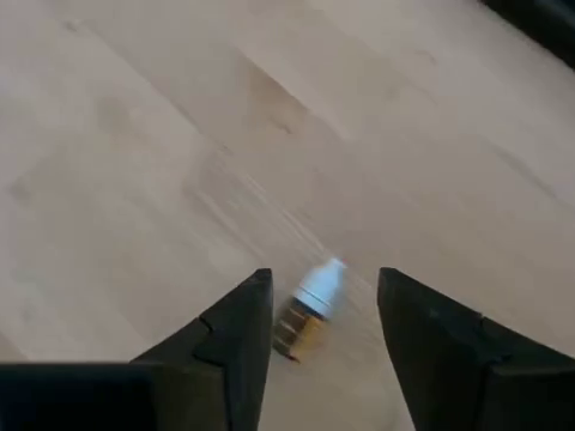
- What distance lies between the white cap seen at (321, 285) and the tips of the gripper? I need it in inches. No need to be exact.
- I'd put it at 3in.
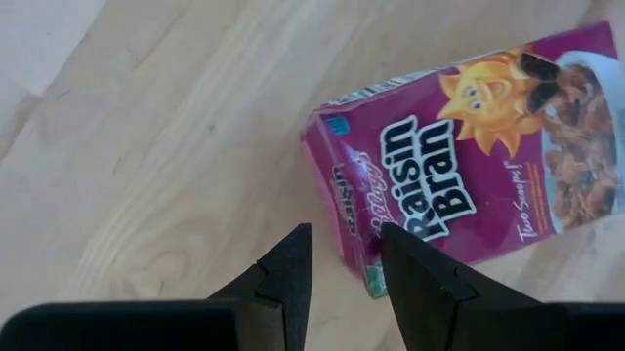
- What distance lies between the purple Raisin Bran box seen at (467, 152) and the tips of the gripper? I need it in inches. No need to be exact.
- I'd put it at 2in.
